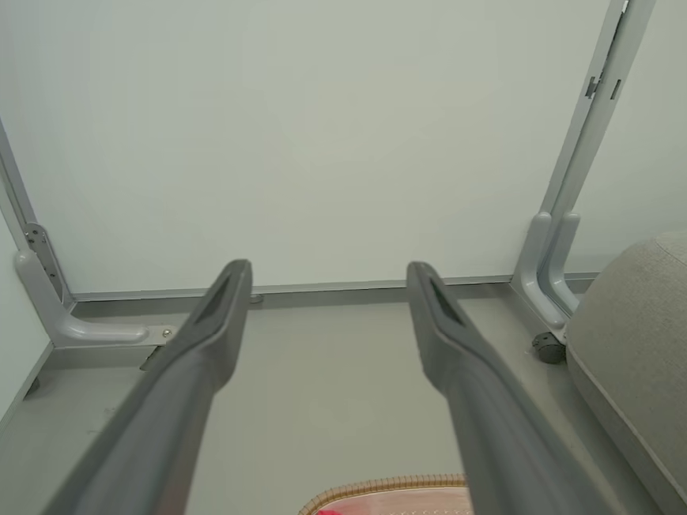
Give me the depth of the spot at pixel [45, 35]. A rough figure will do.
470mm
Which is closest to the camera between the spot at pixel [223, 486] and the spot at pixel [433, 143]?
the spot at pixel [223, 486]
Looking at this photo, what's the depth of the spot at pixel [157, 79]? A rough figure will do.
530mm
Depth estimate for the spot at pixel [542, 262], please. A rough figure will do.
838mm
What's the distance to the spot at pixel [333, 358] from the camera position? A rough figure will do.
716mm
